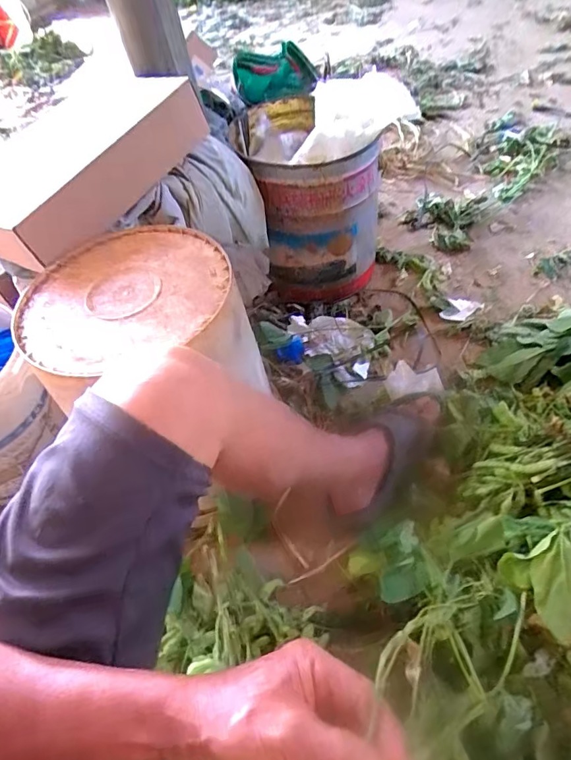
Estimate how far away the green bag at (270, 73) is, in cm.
119.6
